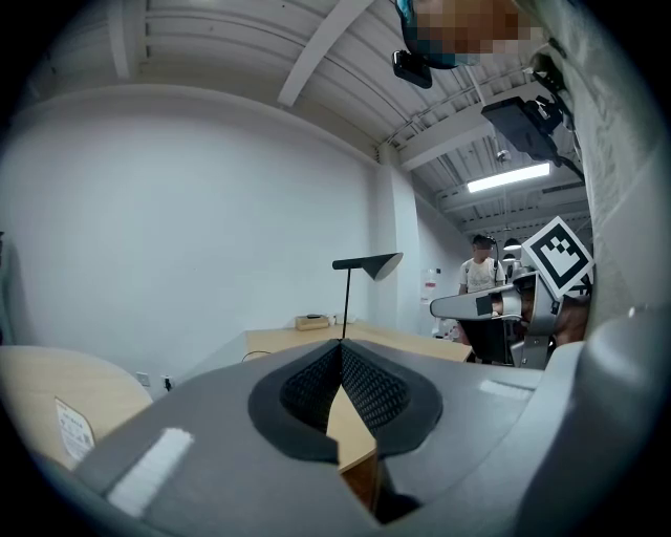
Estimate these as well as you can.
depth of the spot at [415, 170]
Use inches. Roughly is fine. 93 inches.
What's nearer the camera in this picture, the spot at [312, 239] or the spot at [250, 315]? The spot at [250, 315].
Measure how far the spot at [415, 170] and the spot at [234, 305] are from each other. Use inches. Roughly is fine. 125 inches.
